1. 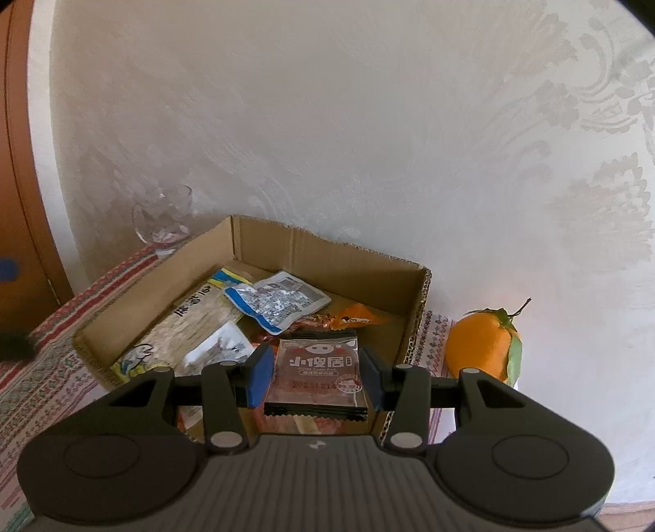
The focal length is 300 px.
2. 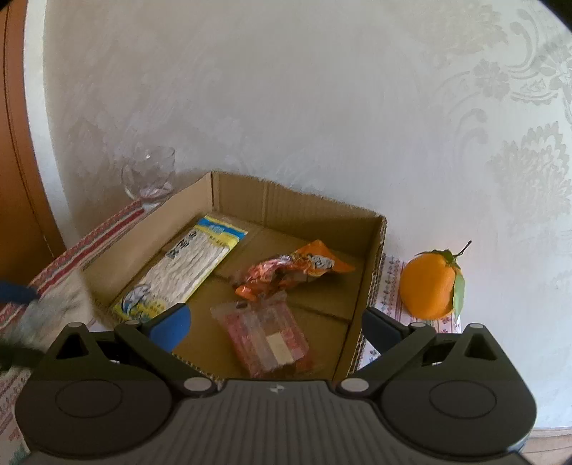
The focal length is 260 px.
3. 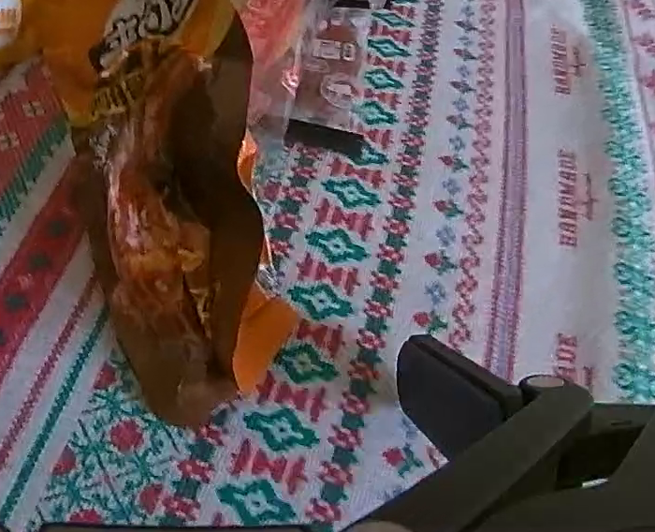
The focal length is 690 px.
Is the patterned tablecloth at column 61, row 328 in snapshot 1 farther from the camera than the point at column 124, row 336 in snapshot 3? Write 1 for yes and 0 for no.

1

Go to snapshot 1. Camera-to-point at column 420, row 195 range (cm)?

29.5 centimeters

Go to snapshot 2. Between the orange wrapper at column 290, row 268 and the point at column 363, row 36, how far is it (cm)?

28.1 centimeters

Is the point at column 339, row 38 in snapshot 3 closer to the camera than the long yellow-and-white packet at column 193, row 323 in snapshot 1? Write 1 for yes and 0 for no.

1

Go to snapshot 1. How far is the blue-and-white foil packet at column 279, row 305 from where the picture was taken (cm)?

30.4 centimeters

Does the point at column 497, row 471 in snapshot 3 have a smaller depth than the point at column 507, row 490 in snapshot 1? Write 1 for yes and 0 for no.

0

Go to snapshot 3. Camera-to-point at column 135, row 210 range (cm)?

15.8 centimeters

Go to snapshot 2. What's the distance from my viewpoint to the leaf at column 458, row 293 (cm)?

24.5 centimeters

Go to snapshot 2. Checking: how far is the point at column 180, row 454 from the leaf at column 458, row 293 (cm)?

30.5 centimeters

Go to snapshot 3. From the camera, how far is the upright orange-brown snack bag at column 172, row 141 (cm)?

16.0 centimeters

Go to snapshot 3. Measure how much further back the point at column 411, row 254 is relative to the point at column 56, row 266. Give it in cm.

2.5 centimeters

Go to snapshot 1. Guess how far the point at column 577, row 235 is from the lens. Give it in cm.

23.2 centimeters

